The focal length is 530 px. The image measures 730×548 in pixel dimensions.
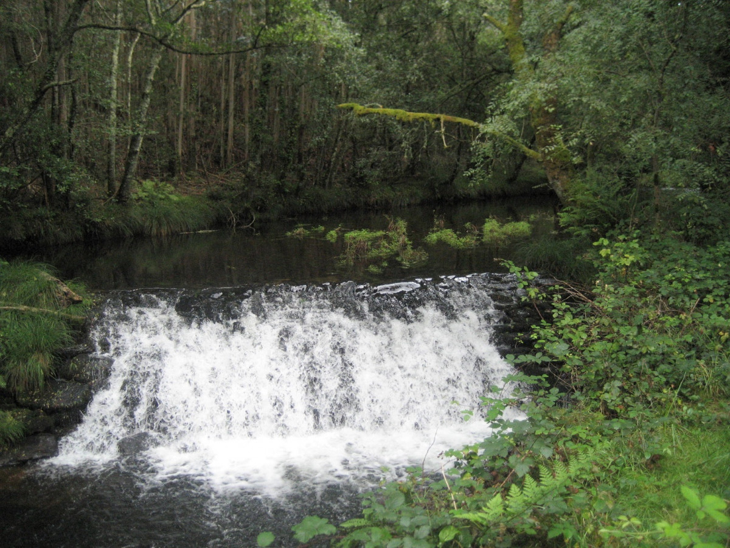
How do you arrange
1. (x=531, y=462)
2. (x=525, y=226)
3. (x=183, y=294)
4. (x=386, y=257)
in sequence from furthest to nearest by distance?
(x=525, y=226), (x=386, y=257), (x=183, y=294), (x=531, y=462)

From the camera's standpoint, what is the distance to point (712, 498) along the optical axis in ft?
6.79

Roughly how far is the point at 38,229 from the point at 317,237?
5952mm

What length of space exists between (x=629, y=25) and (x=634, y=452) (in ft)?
17.4

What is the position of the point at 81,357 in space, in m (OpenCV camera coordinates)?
(-3.44, 1.01, 6.42)

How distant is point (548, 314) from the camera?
787 centimetres

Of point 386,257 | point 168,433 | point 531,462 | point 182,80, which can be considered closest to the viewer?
point 531,462

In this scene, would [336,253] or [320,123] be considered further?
[320,123]

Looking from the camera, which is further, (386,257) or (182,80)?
(182,80)

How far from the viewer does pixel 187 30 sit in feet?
33.9

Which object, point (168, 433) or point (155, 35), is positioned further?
point (155, 35)

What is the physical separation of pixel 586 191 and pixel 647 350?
17.1 ft

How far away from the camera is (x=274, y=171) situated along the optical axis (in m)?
17.5

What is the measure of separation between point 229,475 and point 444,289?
4.29 metres

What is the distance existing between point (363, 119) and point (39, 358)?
35.2ft

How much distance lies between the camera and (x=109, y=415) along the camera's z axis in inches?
241

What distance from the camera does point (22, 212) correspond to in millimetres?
10688

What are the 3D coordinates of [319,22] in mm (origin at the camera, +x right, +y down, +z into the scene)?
(-1021, -5592, 11789)

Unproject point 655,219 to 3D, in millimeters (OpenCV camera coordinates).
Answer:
(4110, -770, 7504)

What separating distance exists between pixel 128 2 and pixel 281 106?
6859 mm

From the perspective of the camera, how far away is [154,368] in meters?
6.61

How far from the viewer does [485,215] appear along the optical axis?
16766 mm

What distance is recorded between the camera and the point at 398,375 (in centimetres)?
697
